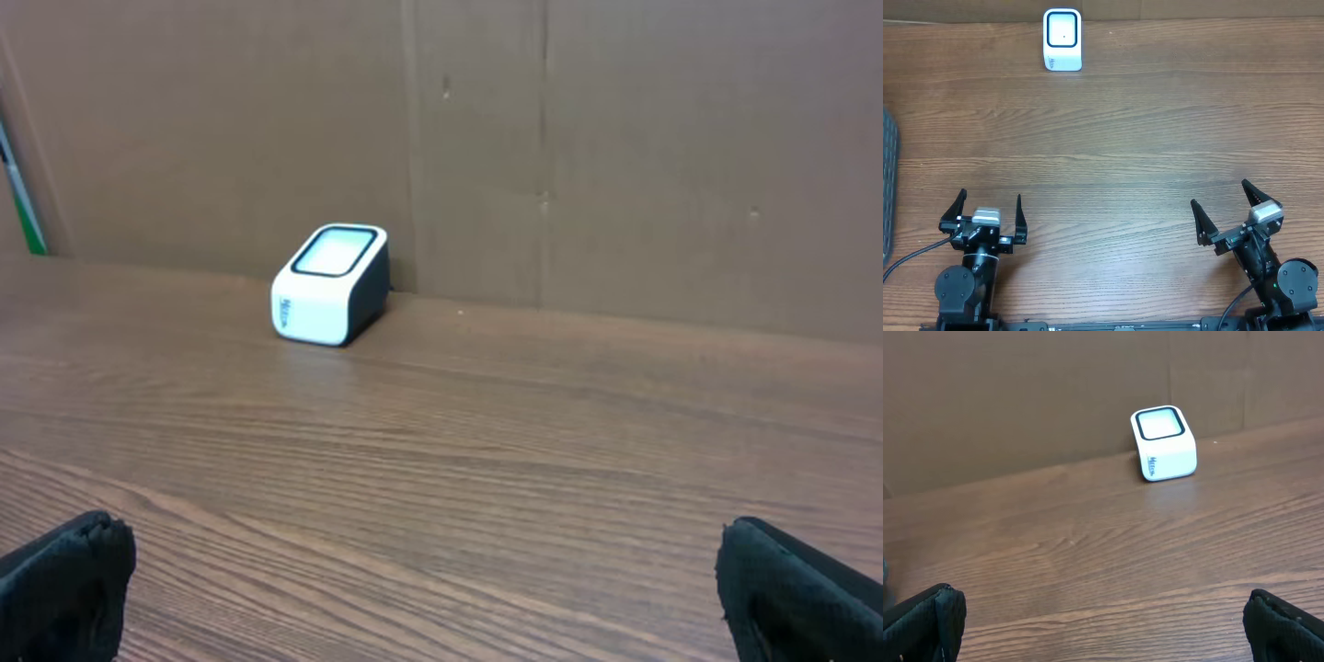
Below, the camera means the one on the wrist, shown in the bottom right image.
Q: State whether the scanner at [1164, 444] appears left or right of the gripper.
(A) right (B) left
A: (A)
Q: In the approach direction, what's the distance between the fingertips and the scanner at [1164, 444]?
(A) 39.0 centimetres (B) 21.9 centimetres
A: (A)
